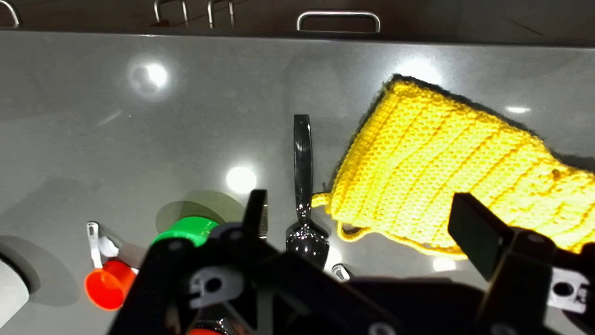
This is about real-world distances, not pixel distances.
direct distance point x=191, y=55–point x=21, y=278 = 0.629 meters
lens-to-point x=539, y=108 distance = 0.325 meters
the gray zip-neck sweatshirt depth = can't see any gray zip-neck sweatshirt
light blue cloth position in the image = light blue cloth not visible
